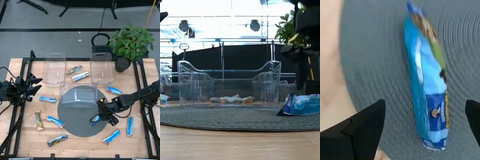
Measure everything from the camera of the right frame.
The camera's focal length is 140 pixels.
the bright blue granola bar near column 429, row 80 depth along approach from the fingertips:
1.3 centimetres
